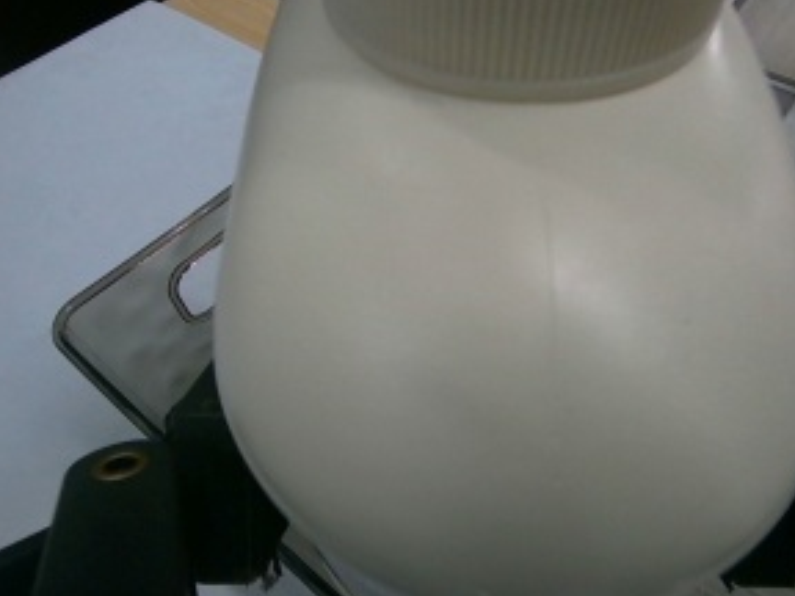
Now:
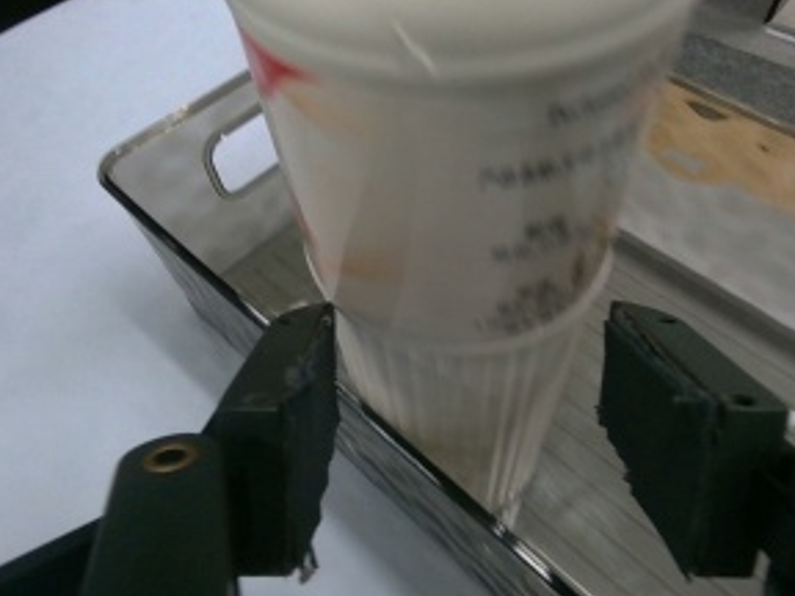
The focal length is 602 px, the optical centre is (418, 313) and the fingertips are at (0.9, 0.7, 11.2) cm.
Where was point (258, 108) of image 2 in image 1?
[222, 238]
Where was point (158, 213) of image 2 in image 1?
[116, 356]
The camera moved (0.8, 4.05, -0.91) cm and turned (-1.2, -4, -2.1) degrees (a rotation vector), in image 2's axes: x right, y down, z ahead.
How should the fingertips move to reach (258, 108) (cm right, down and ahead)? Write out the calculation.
In image 1: (222, 238)
Lens distortion: small
Corrected for the turn = (222, 238) rotated by (1.2, 4, 2.1) degrees = (270, 221)
Parallax in y = 221 - 108 = 113 px
Pixels from centre = 221 - 313 = -92 px
Depth = (focal length * move down - pixels from centre * move ahead) / parallax = (602 * 4.05 - (-92) * (-0.91)) / 113 = (2438.1 - 83.72) / 113 = 2354.38 / 113 = 20.8 cm
Right of the camera = (x - centre x) * depth / focal length = (258 - 418) * 20.8 / 602 = -5.5 cm
Down from the camera = (y - centre y) * depth / focal length = (108 - 313) * 20.8 / 602 = -7.1 cm
Offset = (right, down, depth) - fingertips = (-5.5, -7.1, 20.8) - (0.9, 0.7, 11.2) = (-6.4, -7.8, 9.6) cm
Is that point where the fingertips would close? no
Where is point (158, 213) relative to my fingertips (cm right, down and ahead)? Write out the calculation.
In image 1: (116, 356)
Lens distortion: small
Corrected for the turn = (116, 356) rotated by (1.2, 4, 2.1) degrees = (166, 332)
Parallax in y = 332 - 213 = 119 px
Pixels from centre = 332 - 313 = 19 px
Depth = (focal length * move down - pixels from centre * move ahead) / parallax = (602 * 4.05 - 19 * (-0.91)) / 119 = (2438.1 - (-17.29)) / 119 = 2455.39 / 119 = 20.6 cm
Right of the camera = (x - centre x) * depth / focal length = (158 - 418) * 20.6 / 602 = -8.9 cm
Down from the camera = (y - centre y) * depth / focal length = (213 - 313) * 20.6 / 602 = -3.4 cm
Offset = (right, down, depth) - fingertips = (-8.9, -3.4, 20.6) - (0.9, 0.7, 11.2) = (-9.8, -4.1, 9.4) cm
Is that point where the fingertips would close? no
